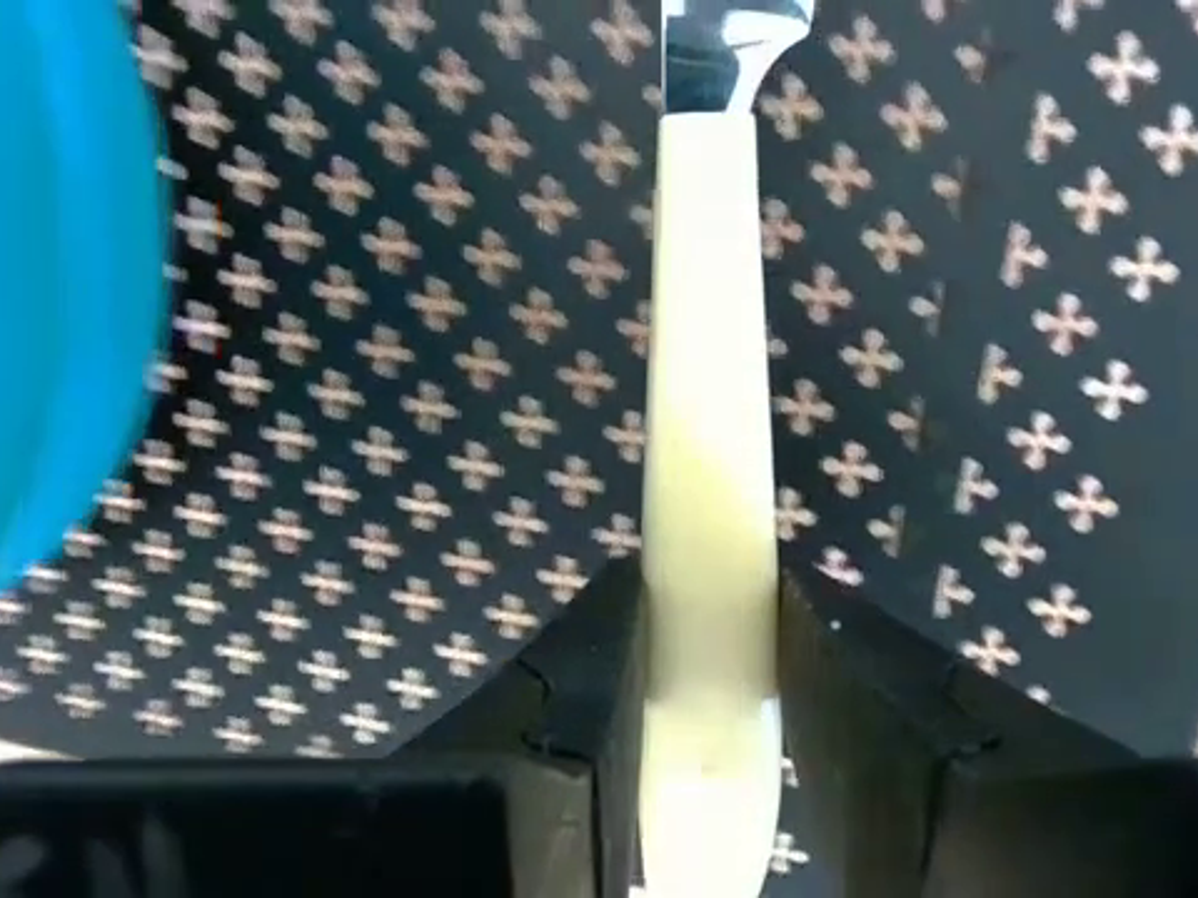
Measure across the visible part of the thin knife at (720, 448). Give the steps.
Actual span ≈ 1.6 cm
Opposite edges: (648, 445), (770, 451)
Span in pixels = √((770 - 648)² + (451 - 445)²) = 122 px
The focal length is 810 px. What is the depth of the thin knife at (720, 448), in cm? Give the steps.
Depth = focal length · actual span / span in pixels = 810 · 1.6 / 122 = 10.6 cm
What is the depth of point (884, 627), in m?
0.082
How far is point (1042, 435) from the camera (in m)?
0.111
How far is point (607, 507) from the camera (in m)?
0.125
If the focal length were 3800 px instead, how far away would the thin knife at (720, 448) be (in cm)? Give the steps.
Depth = focal length · actual span / span in pixels = 3800 · 1.6 / 122 = 49.8 cm
